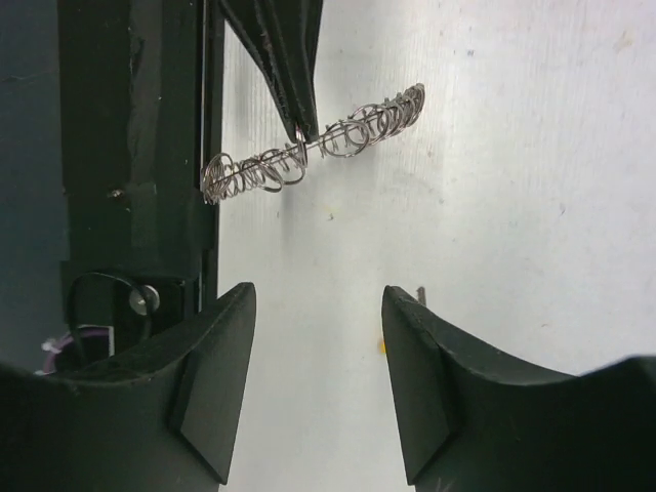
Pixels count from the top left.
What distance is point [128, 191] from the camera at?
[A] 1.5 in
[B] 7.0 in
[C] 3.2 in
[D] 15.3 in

D

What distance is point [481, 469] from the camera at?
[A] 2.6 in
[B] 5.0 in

A

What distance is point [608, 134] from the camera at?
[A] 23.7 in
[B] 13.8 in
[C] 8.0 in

B

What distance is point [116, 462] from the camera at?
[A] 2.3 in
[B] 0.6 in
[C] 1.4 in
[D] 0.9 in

A

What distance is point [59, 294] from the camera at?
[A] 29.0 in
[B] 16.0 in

B

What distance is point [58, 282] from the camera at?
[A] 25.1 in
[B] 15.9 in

B

